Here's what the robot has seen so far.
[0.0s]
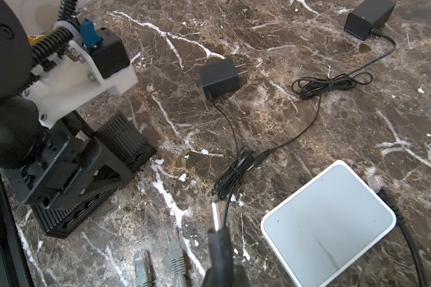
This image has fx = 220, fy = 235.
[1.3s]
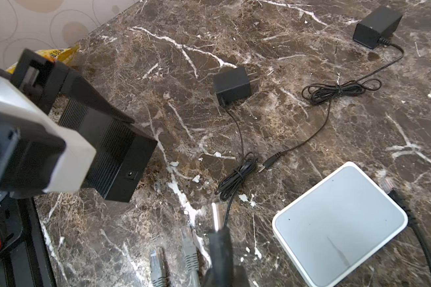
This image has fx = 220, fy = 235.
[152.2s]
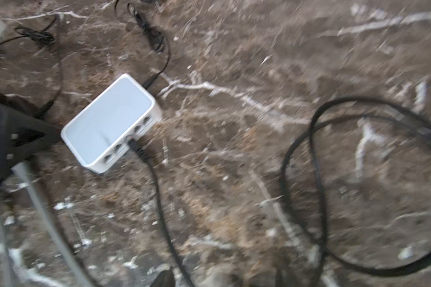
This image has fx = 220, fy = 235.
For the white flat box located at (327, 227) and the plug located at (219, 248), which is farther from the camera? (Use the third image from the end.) The white flat box.
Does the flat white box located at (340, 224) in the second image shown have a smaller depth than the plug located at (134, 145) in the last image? Yep.
